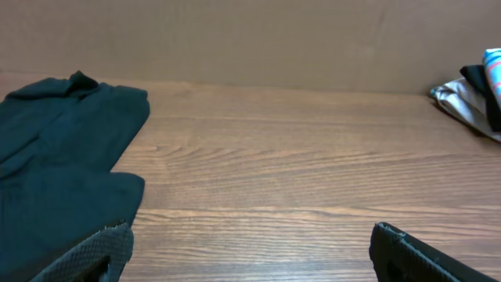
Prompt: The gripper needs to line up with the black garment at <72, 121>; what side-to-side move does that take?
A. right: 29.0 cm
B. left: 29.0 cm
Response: B.

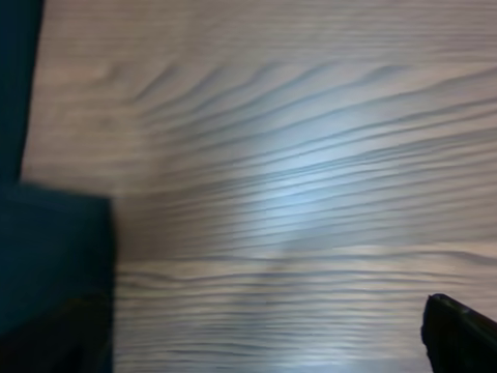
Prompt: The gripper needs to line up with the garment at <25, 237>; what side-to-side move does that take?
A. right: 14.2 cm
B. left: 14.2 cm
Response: B.

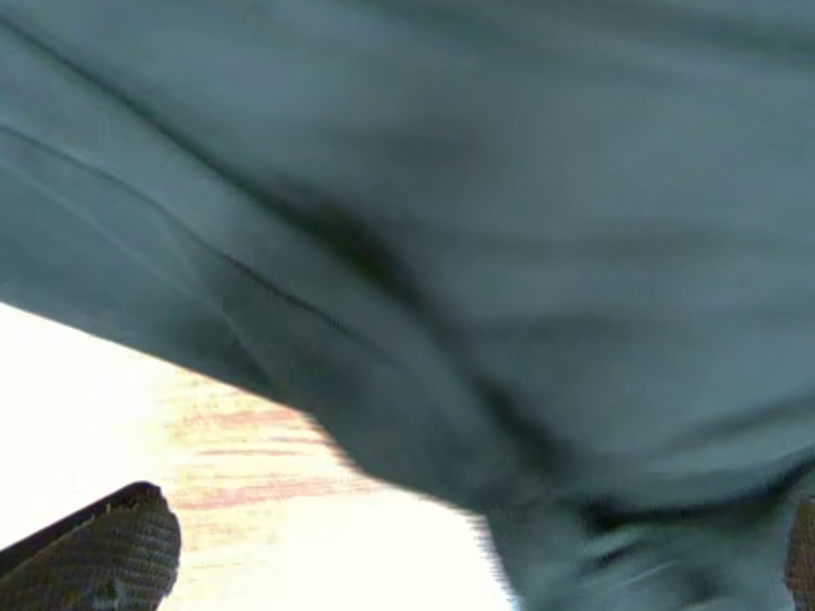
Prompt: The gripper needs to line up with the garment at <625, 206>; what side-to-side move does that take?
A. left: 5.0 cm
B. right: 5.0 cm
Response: B.

